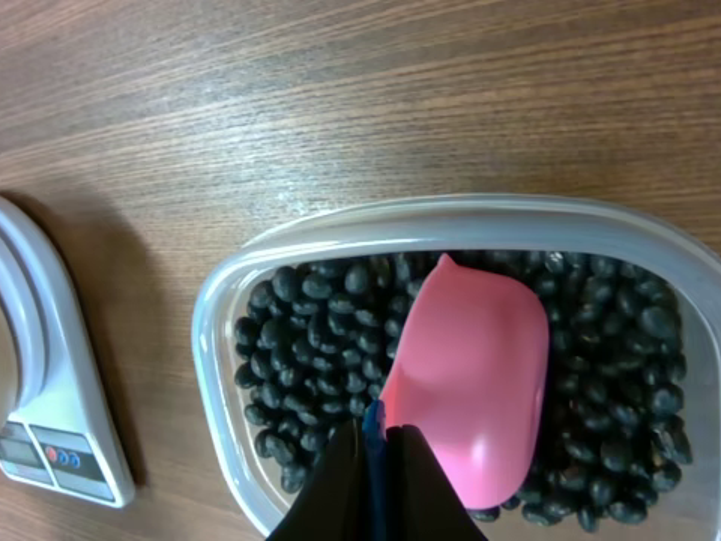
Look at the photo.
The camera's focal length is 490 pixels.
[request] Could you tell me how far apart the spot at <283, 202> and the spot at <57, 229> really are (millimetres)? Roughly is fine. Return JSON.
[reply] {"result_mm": 176}
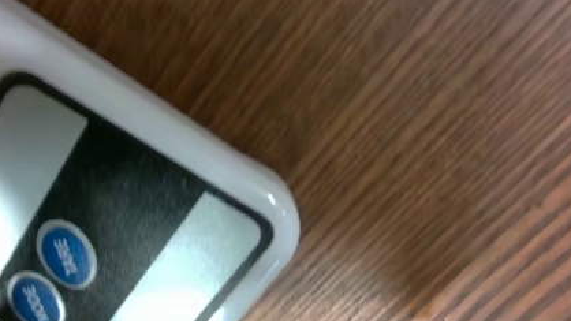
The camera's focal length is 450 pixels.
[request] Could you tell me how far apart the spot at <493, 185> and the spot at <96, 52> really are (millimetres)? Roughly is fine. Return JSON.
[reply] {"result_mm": 88}
